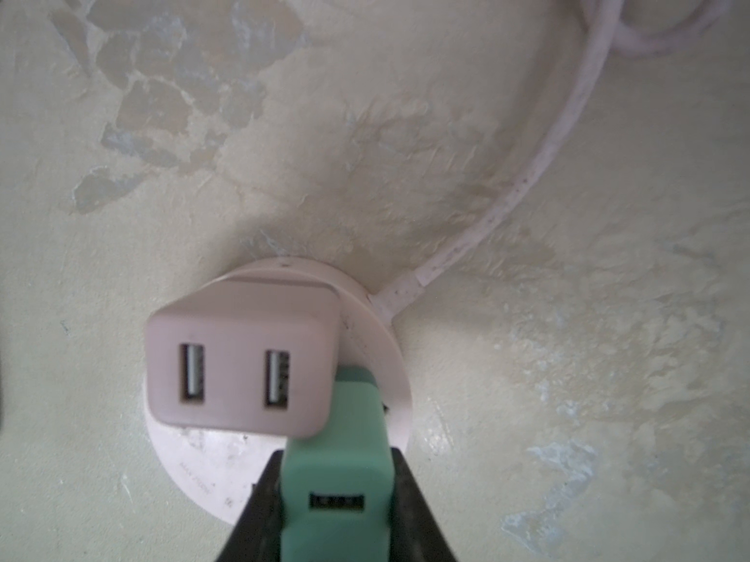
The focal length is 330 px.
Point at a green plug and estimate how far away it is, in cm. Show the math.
Location: (337, 468)
Opposite edges: (280, 474), (393, 474)
Apparent size = 393 - 280 = 113 px
True size ~ 2.4 cm
Depth = focal length * true size / apparent size = 330 * 2.4 / 113 = 7.0 cm
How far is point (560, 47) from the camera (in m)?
0.12
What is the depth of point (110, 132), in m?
0.13
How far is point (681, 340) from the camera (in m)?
0.14
